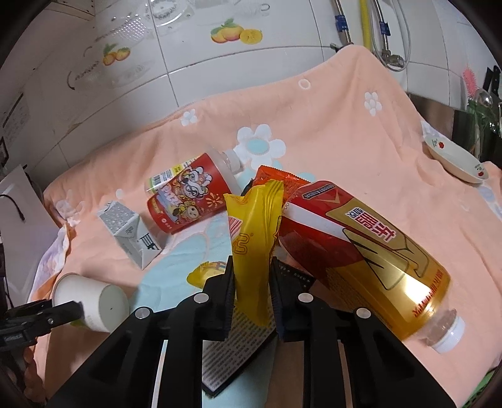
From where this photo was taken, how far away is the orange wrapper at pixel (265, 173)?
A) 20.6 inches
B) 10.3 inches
B)
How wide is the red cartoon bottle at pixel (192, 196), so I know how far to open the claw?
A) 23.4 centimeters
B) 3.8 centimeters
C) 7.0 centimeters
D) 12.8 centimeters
C)
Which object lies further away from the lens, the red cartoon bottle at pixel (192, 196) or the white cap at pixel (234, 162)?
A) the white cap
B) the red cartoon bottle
A)
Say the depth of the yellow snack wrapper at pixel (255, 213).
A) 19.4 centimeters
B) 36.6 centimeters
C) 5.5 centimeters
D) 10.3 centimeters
D)
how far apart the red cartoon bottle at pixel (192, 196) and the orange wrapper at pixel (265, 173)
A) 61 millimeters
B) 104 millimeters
B)
